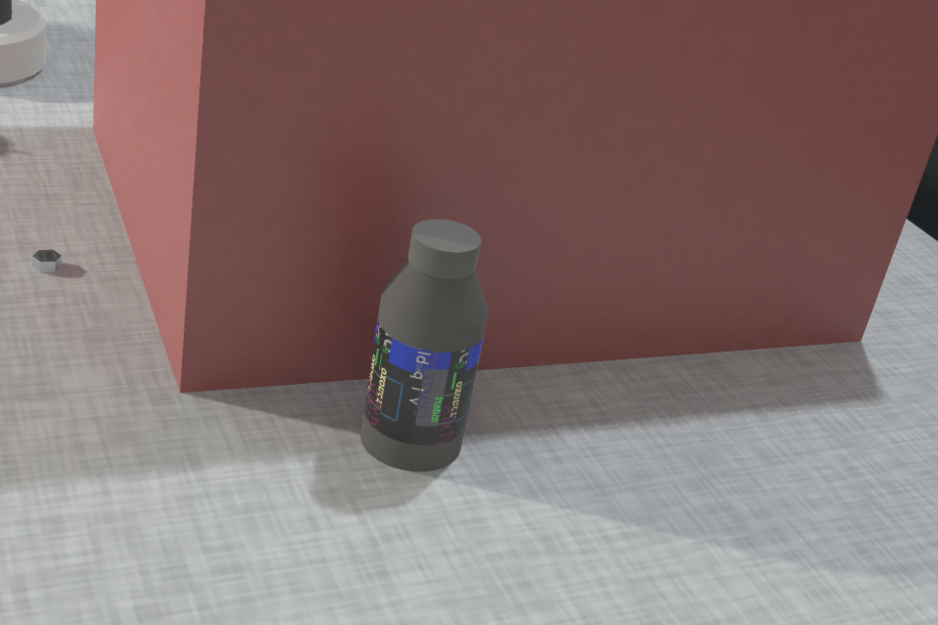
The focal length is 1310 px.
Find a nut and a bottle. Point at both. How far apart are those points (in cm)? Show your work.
Nut: pixel (47, 261), depth ≈ 68.9 cm
Bottle: pixel (426, 351), depth ≈ 56.4 cm
Gap in the image plane ≈ 20.8 cm
Depth gap = 68.9 − 56.4 = 12.5 cm
Distance = √(gap in the image plane² + depth gap²) = √(20.8² + 12.5²) = 24.3 cm
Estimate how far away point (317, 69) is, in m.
0.558
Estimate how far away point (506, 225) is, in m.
0.637
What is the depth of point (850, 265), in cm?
73.8
